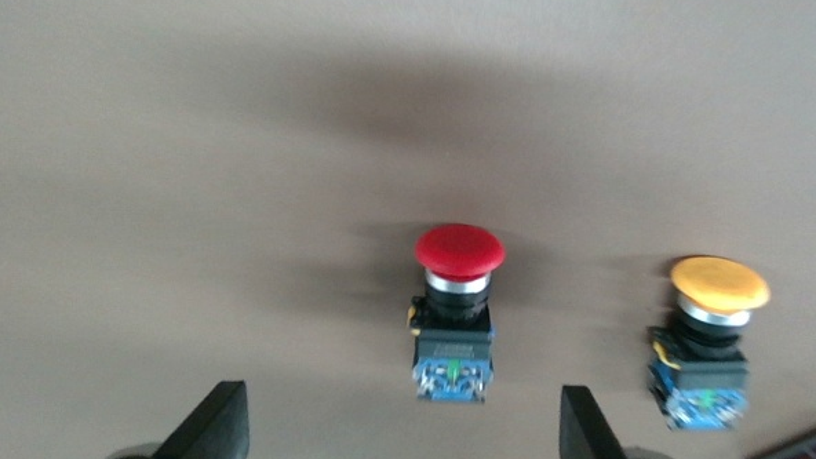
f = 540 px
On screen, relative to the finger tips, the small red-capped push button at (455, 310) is higher.
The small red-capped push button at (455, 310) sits 7.3 cm from the gripper's fingertips.
